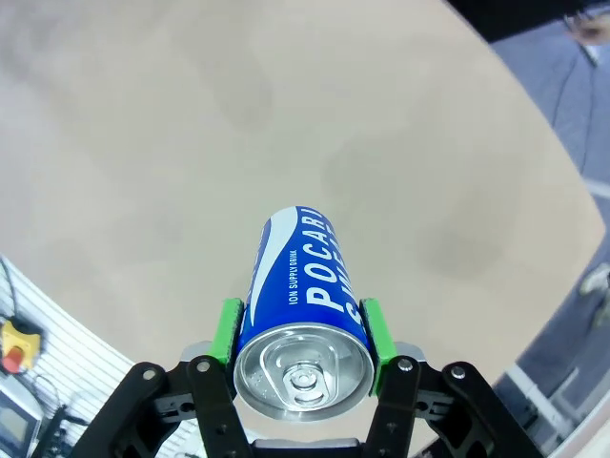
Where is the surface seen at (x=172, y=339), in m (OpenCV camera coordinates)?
(-0.164, 0.128, 0.393)

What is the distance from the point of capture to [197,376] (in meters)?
0.094

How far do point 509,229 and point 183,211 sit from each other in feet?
1.286

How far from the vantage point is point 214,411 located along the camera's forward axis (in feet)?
0.268

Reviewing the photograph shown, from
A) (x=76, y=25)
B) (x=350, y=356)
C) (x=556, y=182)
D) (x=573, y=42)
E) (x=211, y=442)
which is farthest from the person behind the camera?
(x=573, y=42)

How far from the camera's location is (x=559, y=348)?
1.581 metres

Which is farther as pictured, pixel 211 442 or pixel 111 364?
pixel 111 364

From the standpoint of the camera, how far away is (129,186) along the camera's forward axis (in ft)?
1.123

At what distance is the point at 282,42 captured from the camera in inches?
12.55

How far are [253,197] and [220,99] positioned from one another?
10.7cm

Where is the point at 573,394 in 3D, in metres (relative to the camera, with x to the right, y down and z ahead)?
(1.906, 1.133, 1.740)

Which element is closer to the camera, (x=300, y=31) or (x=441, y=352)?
(x=300, y=31)

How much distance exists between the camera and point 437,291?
1.315 ft

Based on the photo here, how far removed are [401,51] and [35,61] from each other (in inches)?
17.30

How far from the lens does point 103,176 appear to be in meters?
0.337

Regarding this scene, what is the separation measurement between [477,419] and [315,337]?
5.8cm

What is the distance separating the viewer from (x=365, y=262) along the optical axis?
38.3 cm

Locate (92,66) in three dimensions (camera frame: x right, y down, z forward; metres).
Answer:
(-0.240, -0.191, 0.305)

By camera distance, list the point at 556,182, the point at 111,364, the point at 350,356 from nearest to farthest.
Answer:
the point at 350,356 < the point at 556,182 < the point at 111,364

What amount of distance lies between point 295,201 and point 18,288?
57.6cm

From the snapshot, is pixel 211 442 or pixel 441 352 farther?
pixel 441 352

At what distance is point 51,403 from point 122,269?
542mm

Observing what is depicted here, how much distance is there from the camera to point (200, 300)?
1.249 feet
